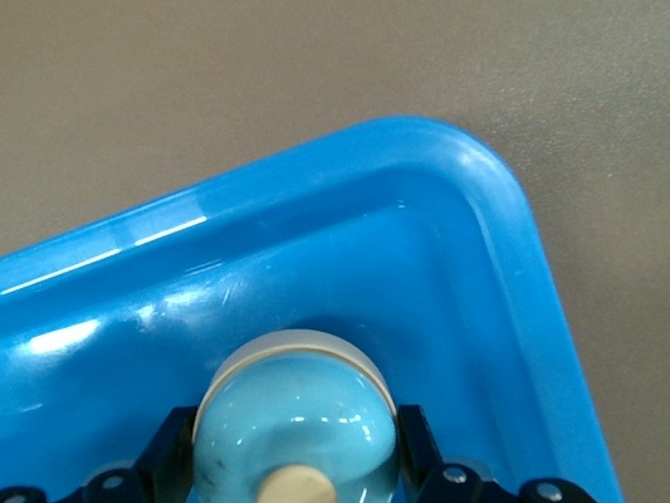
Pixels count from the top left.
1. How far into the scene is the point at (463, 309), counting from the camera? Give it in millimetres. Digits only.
161
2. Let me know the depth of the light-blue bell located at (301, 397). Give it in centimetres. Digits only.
12.5
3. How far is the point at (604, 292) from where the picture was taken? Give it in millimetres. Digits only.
161
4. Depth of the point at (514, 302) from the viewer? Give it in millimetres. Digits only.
135
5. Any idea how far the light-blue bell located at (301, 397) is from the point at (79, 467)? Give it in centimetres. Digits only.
12.3
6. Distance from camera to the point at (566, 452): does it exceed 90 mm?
yep
